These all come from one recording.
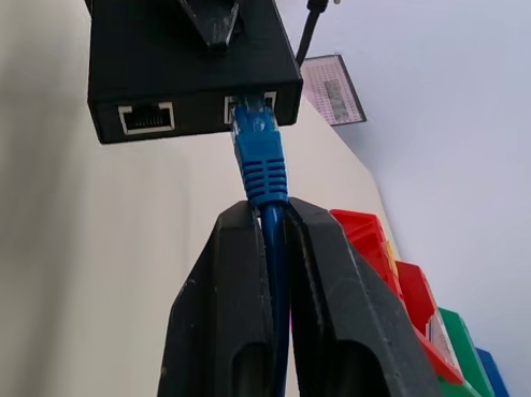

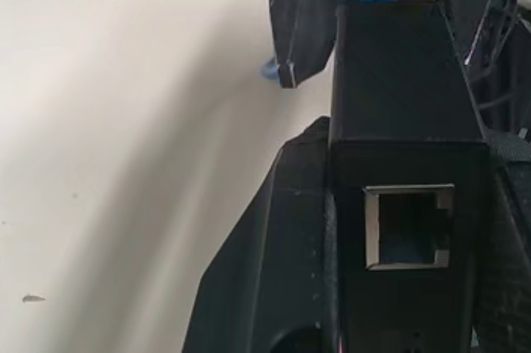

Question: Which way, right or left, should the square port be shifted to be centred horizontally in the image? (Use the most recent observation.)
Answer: left

